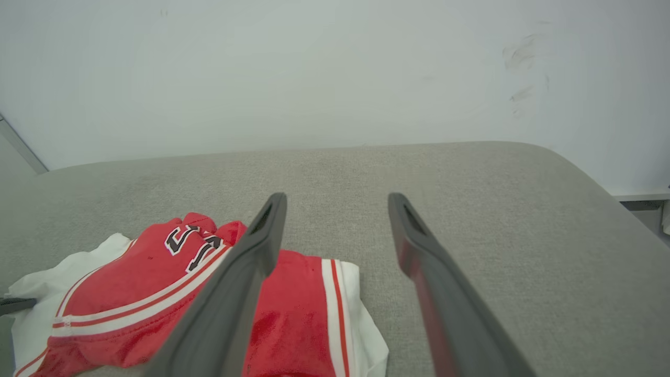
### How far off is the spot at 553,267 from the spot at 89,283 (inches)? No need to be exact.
17 inches

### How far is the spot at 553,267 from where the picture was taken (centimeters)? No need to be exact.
24 centimeters

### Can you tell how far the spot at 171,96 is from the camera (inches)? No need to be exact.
25 inches

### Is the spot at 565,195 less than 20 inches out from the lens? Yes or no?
Yes

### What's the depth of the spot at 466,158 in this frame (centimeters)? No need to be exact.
40 centimeters

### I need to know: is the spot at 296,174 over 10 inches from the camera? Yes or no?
Yes

